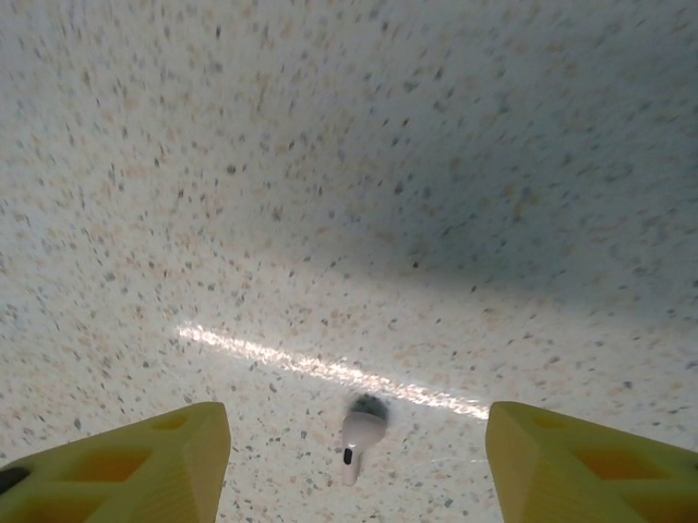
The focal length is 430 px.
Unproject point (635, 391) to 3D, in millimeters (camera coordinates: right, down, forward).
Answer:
(98, 43, 145)

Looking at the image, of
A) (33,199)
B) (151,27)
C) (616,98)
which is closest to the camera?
(616,98)

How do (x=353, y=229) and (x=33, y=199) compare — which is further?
(x=33, y=199)

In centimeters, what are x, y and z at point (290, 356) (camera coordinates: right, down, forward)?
(-2.3, 3.5, 16.6)

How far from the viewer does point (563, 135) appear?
0.137 metres

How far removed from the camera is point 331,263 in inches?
6.20

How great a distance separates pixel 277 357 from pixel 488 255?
3.47 inches

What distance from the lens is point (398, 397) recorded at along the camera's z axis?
161mm

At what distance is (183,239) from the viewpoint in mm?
166

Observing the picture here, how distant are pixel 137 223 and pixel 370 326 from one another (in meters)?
0.100

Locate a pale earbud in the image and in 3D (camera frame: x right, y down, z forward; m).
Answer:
[358,433], at (0.003, 0.061, 0.156)

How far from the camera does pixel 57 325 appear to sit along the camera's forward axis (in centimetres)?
18.3

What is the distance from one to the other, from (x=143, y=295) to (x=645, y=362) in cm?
18.8

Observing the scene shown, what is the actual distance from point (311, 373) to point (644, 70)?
5.95 inches

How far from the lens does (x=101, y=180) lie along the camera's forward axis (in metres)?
0.168

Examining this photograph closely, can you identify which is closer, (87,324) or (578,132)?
(578,132)

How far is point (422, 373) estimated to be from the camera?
0.158 metres

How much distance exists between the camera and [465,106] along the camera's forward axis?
0.461 feet
